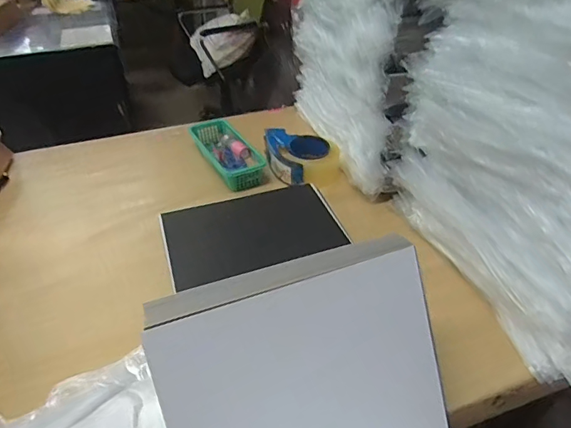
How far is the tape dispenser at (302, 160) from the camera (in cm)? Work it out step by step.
Edges: (266, 157), (339, 157)
Actual size ≈ 14.0 cm
Size in the image = 339 − 266 = 73 px
Focal length ≈ 450 px
Distance = focal length × actual size ÷ size in the image = 450 × 14.0 ÷ 73 = 86.3 cm
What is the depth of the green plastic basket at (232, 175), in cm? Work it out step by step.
Edges: (203, 121), (256, 186)
Actual size ≈ 16.7 cm
Size in the image = √((256 − 203)² + (186 − 121)²) = 84 px
Distance = focal length × actual size ÷ size in the image = 450 × 16.7 ÷ 84 = 89.5 cm
